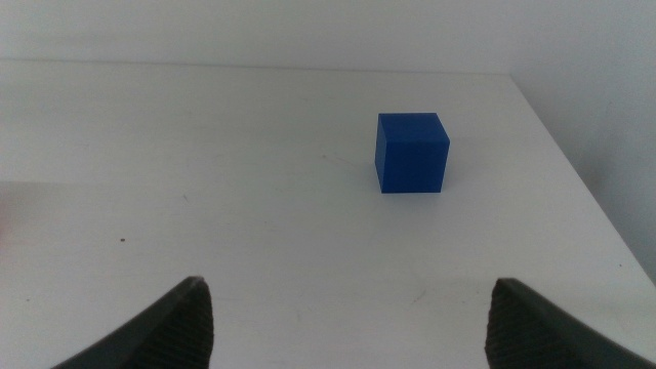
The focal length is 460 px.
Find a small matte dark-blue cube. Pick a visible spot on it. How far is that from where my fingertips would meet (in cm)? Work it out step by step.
Where the fingertips would meet: at (349, 311), depth ≈ 11.9 cm
Small matte dark-blue cube: at (413, 141), depth ≈ 37.0 cm
Forward = object depth - fingertip depth = 37.0 - 11.9 = 25.1 cm
Right of the fingertips ≈ 6.6 cm
Down from the fingertips ≈ -6.8 cm
Straight-line distance = √(forward² + right² + down²) = √(25.1² + 6.6² + (-6.8)²) = 26.8 cm
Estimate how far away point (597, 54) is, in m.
0.59
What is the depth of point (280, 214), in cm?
37.2
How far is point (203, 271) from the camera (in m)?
0.32
